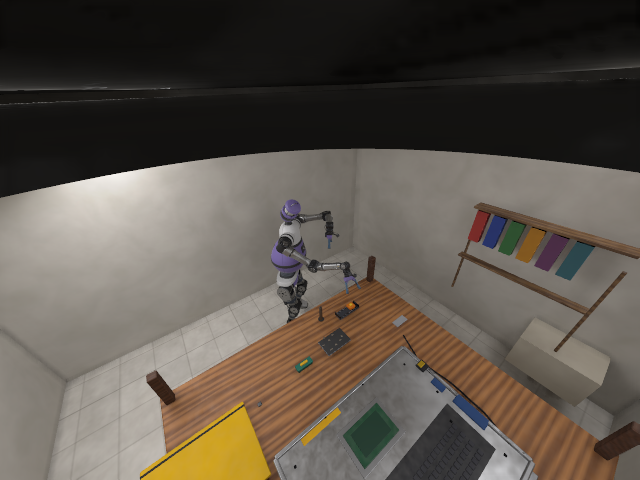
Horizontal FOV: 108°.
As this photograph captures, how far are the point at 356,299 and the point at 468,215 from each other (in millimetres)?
1440

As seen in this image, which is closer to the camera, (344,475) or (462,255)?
(344,475)

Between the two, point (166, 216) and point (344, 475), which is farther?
point (166, 216)

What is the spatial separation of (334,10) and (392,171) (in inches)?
118.70

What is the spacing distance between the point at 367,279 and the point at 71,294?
271.9cm

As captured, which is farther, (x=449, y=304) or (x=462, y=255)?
(x=449, y=304)

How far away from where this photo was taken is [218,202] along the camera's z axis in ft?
8.14

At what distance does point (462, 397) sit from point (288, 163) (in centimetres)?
262.2

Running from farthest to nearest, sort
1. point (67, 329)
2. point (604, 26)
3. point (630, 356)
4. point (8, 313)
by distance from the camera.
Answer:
point (67, 329)
point (8, 313)
point (630, 356)
point (604, 26)

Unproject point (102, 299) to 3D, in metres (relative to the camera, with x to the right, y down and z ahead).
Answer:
(-2.087, 0.571, 2.226)

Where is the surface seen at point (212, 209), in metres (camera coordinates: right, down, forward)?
(-1.146, -0.325, 2.475)

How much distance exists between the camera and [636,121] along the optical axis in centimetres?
2.5

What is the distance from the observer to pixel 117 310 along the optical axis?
2346 mm

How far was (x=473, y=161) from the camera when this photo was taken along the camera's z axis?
216.9 cm

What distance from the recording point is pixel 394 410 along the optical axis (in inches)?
54.01

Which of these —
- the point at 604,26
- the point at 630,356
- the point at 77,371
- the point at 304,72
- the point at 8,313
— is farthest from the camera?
the point at 77,371

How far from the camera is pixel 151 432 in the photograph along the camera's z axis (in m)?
1.98

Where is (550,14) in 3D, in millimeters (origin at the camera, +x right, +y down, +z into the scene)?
(190, -186, 192)

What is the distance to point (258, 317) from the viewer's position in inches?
116.36

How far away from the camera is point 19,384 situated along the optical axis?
6.078ft

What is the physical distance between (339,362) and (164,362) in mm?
2035

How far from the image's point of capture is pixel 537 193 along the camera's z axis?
6.155 ft

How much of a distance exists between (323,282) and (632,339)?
9.363ft
